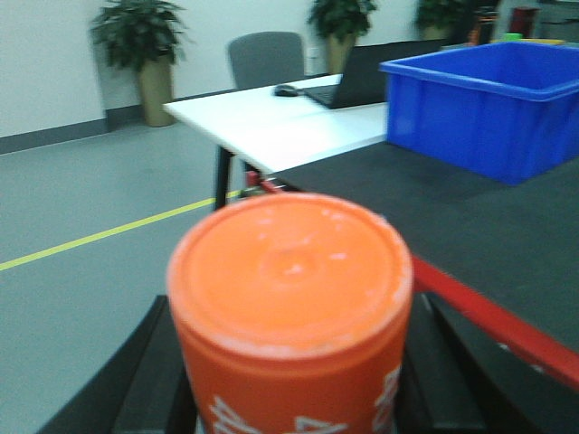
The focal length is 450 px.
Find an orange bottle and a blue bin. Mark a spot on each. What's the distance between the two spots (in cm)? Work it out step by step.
Orange bottle: pixel (289, 307), depth ~ 8.0 cm
Blue bin: pixel (488, 108), depth ~ 84.6 cm
Offset across the image ~ 42.3 cm
Depth offset = 84.6 - 8.0 = 76.6 cm
Distance = sqrt(offset across the image**2 + depth offset**2) = sqrt(42.3**2 + 76.6**2) = 87.5 cm
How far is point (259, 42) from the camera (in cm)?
203.2
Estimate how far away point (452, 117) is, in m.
0.92
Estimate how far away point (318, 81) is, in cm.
184.5
